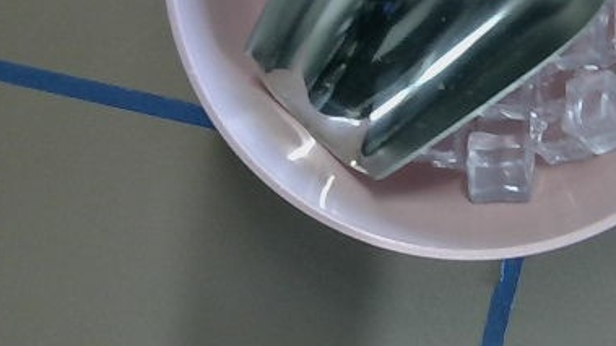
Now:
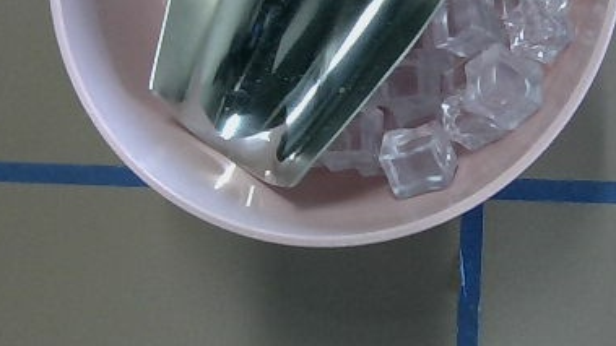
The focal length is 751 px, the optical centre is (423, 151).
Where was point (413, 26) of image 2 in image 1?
[542, 50]
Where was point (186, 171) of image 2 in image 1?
[270, 141]
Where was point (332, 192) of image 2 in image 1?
[404, 180]
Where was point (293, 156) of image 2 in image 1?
[380, 147]
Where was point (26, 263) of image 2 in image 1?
[54, 178]
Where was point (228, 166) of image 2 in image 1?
[307, 140]
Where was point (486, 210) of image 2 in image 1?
hidden
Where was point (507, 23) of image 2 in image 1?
out of view
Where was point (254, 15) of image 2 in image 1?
out of view
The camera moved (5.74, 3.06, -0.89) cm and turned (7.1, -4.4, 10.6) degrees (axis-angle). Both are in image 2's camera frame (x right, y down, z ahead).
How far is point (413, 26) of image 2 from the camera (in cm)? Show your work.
Match in image 1: (542, 50)
Lens distortion: small
Without the rotation = (542, 50) rotated by (-7.1, 4.4, -10.6) degrees = (588, 117)
Shift in x = 588 - 413 = 175 px
Pixels from centre = 588 - 423 = 165 px
Depth = (focal length * move right - pixels from centre * move ahead) / shift = (751 * 5.74 - 165 * (-0.89)) / 175 = (4310.74 - (-146.85)) / 175 = 4457.59 / 175 = 25.5 cm
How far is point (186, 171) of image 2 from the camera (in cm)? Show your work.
Match in image 1: (270, 141)
Lens distortion: small
Without the rotation = (270, 141) rotated by (-7.1, 4.4, -10.6) degrees = (337, 256)
Shift in x = 337 - 186 = 151 px
Pixels from centre = 337 - 423 = -86 px
Depth = (focal length * move right - pixels from centre * move ahead) / shift = (751 * 5.74 - (-86) * (-0.89)) / 151 = (4310.74 - 76.54) / 151 = 4234.2 / 151 = 28.0 cm
